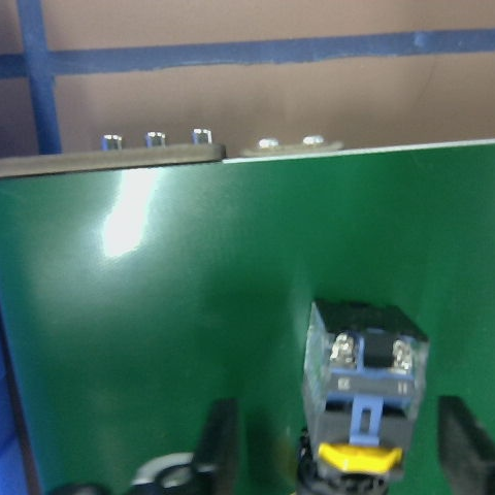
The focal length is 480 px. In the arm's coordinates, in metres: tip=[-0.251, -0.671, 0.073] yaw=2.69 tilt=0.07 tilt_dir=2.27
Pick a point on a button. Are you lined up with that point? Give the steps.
Button: pixel (365, 382)
Where the gripper would land: (334, 420)
Gap right in the picture ≈ 0.006 m
Gap up in the picture ≈ 0.022 m
Picture right, in the arm's axes = (cos(yaw), sin(yaw)) = (cos(2.69), sin(2.69)) = (-0.900, 0.436)
Picture up, in the arm's axes = (-sin(yaw), cos(yaw)) = (-0.436, -0.900)
Move = gap right × picture right + gap up × picture up = 0.006 × (-0.900, 0.436) + 0.022 × (-0.436, -0.900) = (-0.015, -0.017) m
Target = tip + move = (-0.251, -0.671) + (-0.015, -0.017) = (-0.266, -0.688) m
Length of the move = √((-0.015)² + (-0.017)²) = 0.023 m
Lined up (within 0.02 m)? 0.023 ≥ 0.02, so no
